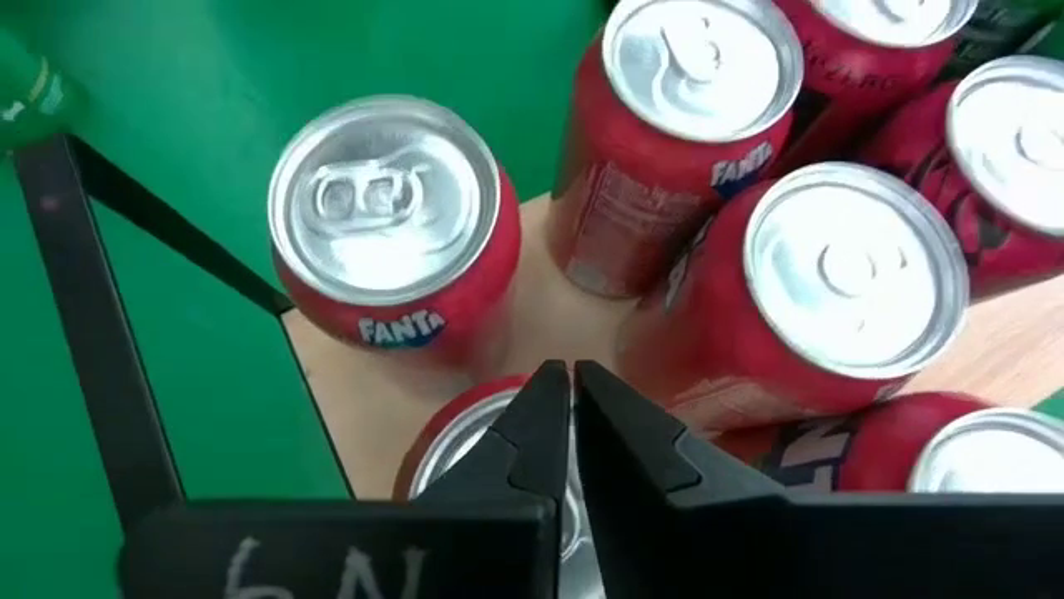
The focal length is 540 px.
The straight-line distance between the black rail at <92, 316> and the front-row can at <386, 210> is 6.1 cm.
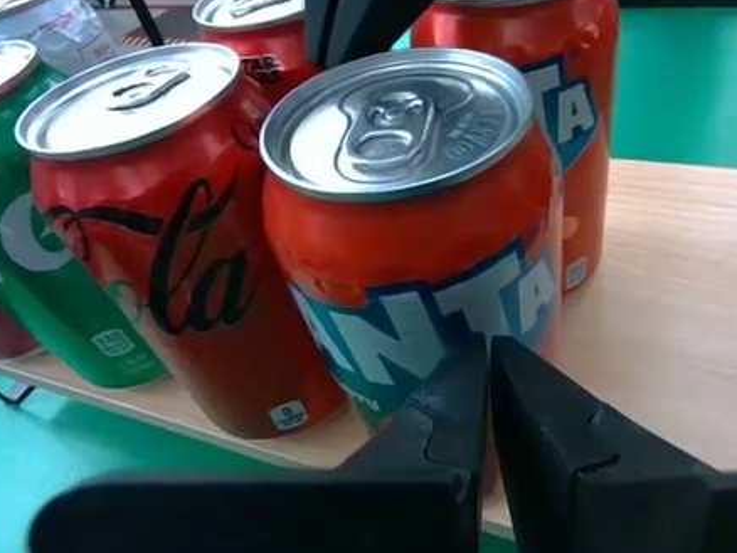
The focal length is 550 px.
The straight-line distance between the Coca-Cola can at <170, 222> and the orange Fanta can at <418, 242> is 6.5 cm.
